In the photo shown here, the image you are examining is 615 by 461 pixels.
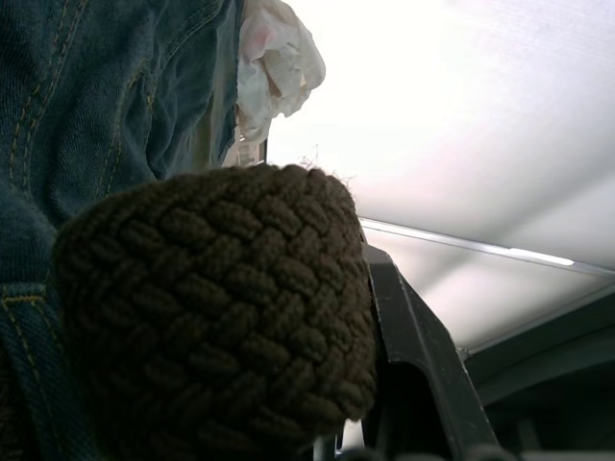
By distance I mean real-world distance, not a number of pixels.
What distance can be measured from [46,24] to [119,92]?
0.153 feet

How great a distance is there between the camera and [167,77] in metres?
0.226

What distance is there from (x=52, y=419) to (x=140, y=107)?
0.153m

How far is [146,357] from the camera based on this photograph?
0.184ft

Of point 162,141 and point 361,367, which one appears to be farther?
point 162,141

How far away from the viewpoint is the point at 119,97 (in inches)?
6.31

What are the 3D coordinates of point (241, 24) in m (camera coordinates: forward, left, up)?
(0.499, 0.087, 0.276)

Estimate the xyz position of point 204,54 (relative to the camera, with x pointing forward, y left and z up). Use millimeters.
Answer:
(281, 77, 133)

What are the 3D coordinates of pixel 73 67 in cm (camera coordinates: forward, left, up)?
(12.9, 8.1, 5.7)

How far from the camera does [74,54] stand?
5.06 inches

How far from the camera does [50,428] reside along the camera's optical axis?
0.258ft

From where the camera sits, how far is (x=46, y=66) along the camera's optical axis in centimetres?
11.6

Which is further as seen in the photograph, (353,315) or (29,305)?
(29,305)

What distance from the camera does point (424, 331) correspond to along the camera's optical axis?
0.068 metres

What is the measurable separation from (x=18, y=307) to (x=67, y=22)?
9.6cm

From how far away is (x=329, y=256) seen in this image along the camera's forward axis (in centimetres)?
6.4

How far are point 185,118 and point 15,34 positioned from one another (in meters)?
0.190

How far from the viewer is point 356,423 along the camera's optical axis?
0.061 meters

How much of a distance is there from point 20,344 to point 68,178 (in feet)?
0.244

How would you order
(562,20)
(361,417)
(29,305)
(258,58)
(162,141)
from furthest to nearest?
(562,20), (258,58), (162,141), (29,305), (361,417)

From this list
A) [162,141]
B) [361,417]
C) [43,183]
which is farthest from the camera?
[162,141]

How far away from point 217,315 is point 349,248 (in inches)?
1.02

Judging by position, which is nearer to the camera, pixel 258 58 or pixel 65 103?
pixel 65 103
